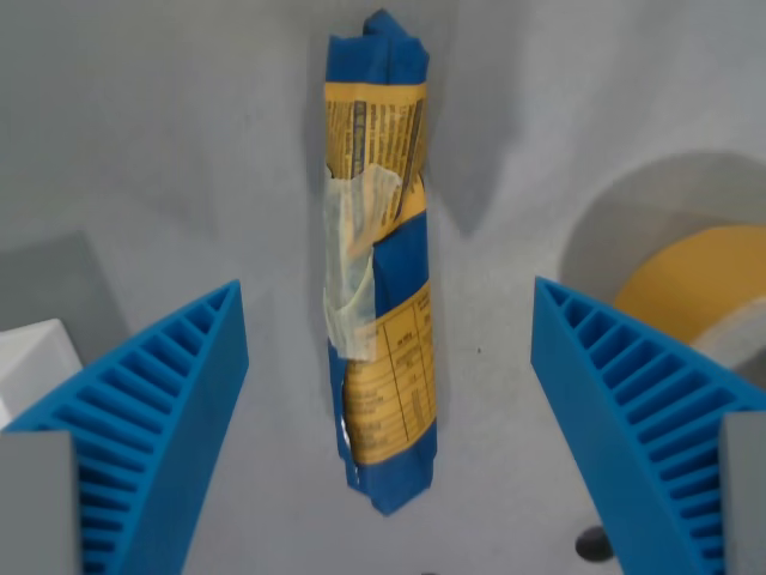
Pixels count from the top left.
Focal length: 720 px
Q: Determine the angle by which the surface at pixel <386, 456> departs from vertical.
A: Approximately 67°.
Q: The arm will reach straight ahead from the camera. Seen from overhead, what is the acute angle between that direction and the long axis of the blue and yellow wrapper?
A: Approximately 3°.
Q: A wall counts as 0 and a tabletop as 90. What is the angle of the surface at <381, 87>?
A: Approximately 83°.
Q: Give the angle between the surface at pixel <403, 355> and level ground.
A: Approximately 47°.
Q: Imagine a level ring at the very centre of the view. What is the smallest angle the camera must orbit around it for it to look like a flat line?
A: Approximately 68°.
